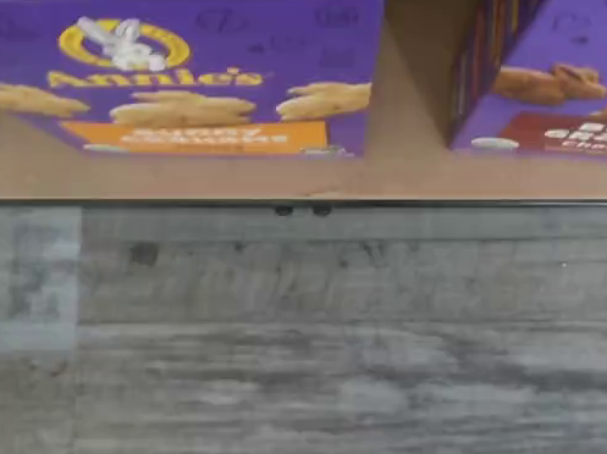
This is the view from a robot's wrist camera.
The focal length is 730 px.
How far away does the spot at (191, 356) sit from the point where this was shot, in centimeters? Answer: Around 43 centimeters.
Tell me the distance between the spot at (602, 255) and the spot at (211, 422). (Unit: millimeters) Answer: Around 245 millimeters.
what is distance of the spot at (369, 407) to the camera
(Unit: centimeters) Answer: Around 42 centimeters.
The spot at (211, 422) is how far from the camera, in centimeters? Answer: Around 42 centimeters.
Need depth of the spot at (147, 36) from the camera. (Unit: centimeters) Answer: Around 19 centimeters.
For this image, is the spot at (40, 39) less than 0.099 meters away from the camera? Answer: No.
